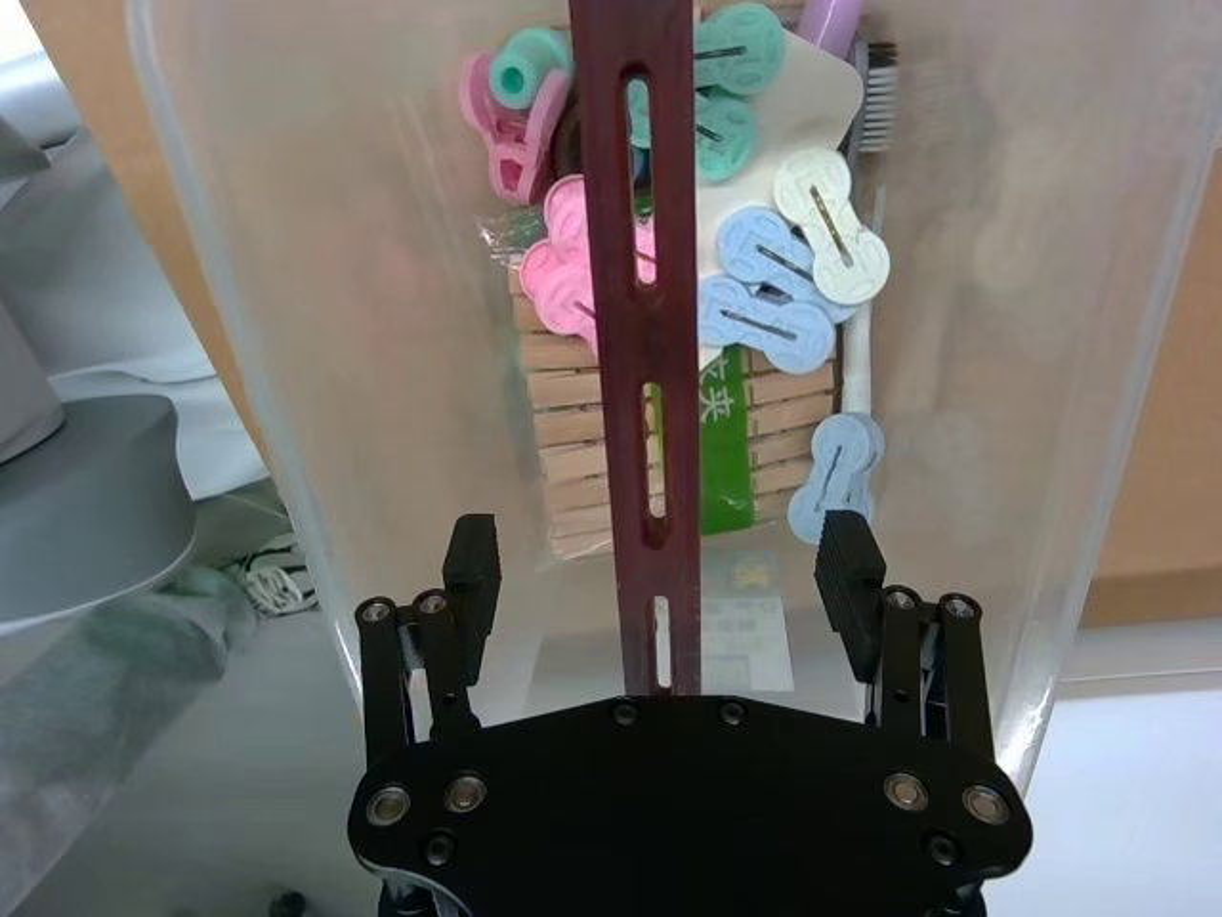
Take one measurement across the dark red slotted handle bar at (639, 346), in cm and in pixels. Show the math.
Actual span ≈ 1.7 cm
Opposite edges: (598, 347), (696, 346)
Span in the image = √((696 − 598)² + (347 − 346)²) = 98 px
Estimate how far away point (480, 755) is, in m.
0.117
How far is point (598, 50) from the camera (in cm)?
11.0
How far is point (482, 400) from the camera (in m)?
0.306
